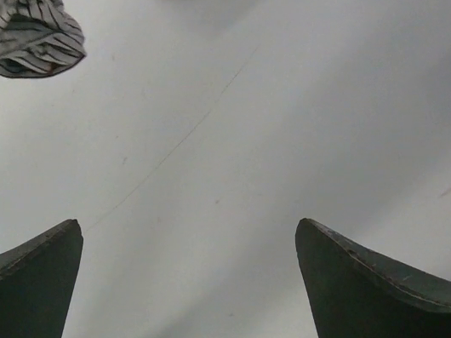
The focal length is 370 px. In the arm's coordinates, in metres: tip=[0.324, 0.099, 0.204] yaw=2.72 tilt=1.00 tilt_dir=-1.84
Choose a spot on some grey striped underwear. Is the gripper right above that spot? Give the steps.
Grey striped underwear: at (5, 13)
Spot straight below the gripper: (240, 222)
Offset right in the picture ≈ -0.114 m
Offset up in the picture ≈ 0.121 m
Picture right, in the arm's axes = (cos(yaw), sin(yaw)) = (cos(2.72), sin(2.72)) = (-0.912, 0.409)
Picture up, in the arm's axes = (-sin(yaw), cos(yaw)) = (-0.409, -0.912)
Move = offset right × picture right + offset up × picture up = -0.114 × (-0.912, 0.409) + 0.121 × (-0.409, -0.912) = (0.054, -0.157) m
New position = tip + move = (0.324, 0.099) + (0.054, -0.157) = (0.378, -0.058) m
Distance to move = √(0.054² + (-0.157)²) = 0.166 m
Lined up (within 0.02 m)? 0.166 ≥ 0.02, so no
